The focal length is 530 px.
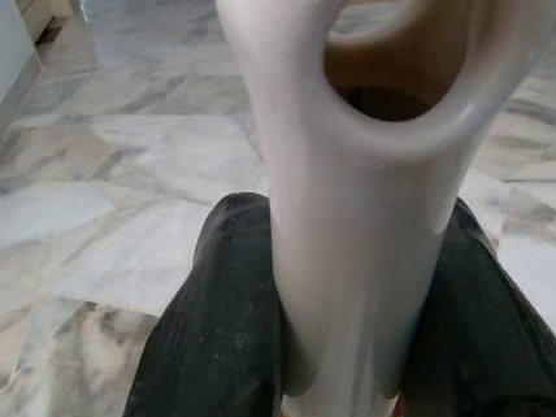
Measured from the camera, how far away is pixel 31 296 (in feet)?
3.811

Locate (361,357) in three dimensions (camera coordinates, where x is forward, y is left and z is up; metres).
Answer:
(0.070, -0.011, -0.020)

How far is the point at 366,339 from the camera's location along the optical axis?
6.8cm

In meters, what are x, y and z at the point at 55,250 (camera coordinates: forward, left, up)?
(1.267, 0.526, -0.097)

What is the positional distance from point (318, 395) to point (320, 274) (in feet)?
0.073

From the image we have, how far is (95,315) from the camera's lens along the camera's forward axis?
109.9cm

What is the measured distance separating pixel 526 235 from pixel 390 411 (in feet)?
3.749

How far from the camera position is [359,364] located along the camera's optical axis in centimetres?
7.1

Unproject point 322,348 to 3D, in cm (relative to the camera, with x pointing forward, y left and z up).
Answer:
(7.1, -0.6, -1.9)

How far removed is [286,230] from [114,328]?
3.543 ft

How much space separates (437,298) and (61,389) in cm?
103.9

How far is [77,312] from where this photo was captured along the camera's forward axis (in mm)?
1112

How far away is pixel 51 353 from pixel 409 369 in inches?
43.09

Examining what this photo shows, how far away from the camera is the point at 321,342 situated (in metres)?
0.071

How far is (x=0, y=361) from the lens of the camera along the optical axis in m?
1.040

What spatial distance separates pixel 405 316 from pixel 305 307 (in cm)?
1.3

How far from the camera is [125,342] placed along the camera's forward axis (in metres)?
1.038

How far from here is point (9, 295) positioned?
1.173 m
